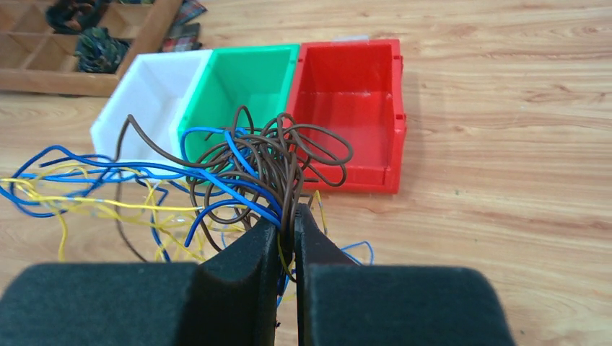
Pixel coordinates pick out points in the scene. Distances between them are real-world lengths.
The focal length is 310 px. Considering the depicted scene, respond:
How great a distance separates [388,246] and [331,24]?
398 mm

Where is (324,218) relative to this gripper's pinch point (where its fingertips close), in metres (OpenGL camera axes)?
(0.029, -0.033, -0.194)

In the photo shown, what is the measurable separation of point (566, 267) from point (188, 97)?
425 mm

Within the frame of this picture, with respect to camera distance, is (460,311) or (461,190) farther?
(461,190)

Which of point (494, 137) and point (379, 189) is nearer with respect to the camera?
point (379, 189)

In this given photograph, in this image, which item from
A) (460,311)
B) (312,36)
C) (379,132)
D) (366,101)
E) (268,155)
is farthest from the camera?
(312,36)

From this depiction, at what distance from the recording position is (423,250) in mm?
307

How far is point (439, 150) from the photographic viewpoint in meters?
0.364

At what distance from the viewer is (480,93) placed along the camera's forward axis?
1.304ft

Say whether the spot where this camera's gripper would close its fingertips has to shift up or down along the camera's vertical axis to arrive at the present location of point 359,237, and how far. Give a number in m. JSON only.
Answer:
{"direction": "down", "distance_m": 0.050}

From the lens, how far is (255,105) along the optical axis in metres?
0.456

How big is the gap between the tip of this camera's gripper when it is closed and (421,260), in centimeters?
20.7

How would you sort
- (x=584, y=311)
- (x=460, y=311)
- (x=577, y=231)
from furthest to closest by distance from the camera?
1. (x=577, y=231)
2. (x=584, y=311)
3. (x=460, y=311)

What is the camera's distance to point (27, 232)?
0.408m

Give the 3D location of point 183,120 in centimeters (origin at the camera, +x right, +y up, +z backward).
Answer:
(-13.7, 5.9, -35.4)

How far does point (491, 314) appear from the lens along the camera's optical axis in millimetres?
30

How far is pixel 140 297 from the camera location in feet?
0.102

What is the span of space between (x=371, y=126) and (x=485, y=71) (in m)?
0.178

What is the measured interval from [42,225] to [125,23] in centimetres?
40.2

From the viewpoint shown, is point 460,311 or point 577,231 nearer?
point 460,311

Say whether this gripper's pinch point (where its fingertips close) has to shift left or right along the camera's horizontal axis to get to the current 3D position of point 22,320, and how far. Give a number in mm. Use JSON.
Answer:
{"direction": "left", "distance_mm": 21}

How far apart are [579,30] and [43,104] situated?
86.4 cm

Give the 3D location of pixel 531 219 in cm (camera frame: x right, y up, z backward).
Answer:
(22.6, -4.8, -30.4)

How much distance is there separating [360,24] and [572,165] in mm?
361

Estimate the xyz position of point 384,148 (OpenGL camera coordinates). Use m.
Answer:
(0.098, 0.027, -0.377)

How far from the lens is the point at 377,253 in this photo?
31.3 centimetres

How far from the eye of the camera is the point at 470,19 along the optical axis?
1.560ft
